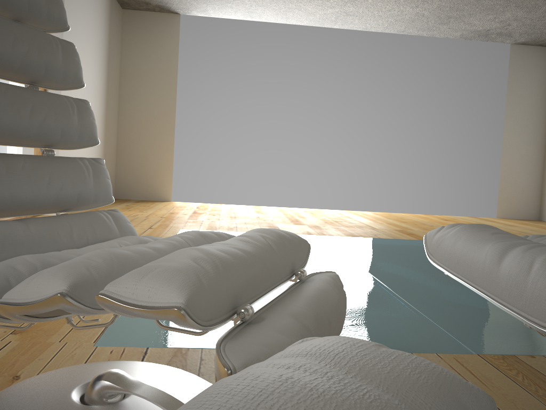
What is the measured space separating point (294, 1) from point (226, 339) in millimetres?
5419

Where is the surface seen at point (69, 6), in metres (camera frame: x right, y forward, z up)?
(-1.79, 4.15, 1.62)

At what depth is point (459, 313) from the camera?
6.03ft

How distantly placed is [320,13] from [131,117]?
2741mm

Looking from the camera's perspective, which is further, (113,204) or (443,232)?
(113,204)

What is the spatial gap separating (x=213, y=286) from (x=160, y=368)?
0.57 metres

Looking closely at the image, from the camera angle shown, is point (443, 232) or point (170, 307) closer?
point (170, 307)

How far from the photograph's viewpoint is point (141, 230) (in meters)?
3.53

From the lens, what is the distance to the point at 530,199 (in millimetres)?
6758

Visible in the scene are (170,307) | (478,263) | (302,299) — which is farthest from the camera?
(302,299)

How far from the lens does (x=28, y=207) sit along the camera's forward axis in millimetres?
980

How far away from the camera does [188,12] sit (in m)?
6.07

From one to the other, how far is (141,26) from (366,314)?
5.47m

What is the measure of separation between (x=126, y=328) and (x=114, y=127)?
4.98 m

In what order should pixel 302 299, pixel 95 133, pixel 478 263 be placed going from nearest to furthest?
1. pixel 478 263
2. pixel 302 299
3. pixel 95 133

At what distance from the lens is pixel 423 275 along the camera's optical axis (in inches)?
98.9

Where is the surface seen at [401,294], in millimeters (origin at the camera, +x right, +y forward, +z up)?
(563, 2076, -455)

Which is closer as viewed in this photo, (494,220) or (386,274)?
(386,274)

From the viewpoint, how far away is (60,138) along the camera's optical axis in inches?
43.9

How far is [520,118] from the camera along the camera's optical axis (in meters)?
6.68

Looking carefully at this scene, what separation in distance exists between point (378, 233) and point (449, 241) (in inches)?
134

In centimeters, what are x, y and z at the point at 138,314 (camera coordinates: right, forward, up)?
(-16, 56, -15)

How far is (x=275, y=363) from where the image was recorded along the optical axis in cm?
20
